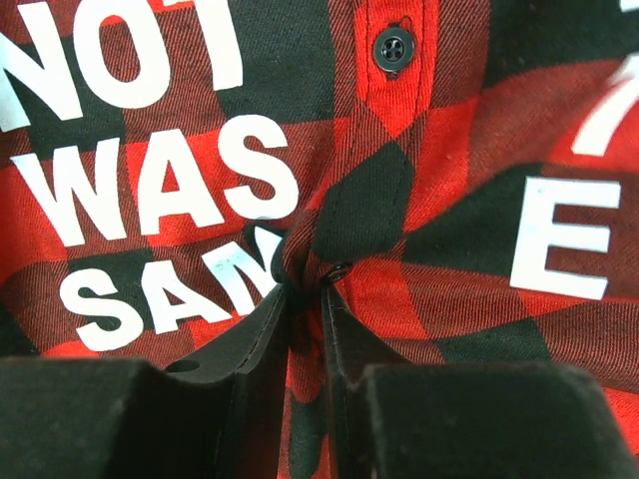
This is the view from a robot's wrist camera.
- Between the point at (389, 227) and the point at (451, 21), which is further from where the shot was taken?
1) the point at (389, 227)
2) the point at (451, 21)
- 1)
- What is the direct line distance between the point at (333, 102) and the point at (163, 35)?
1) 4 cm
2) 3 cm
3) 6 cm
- 3)
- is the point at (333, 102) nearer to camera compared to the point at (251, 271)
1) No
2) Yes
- 2)
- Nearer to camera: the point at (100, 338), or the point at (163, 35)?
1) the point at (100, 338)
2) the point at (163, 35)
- 2)
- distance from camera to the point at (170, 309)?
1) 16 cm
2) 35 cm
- 1)
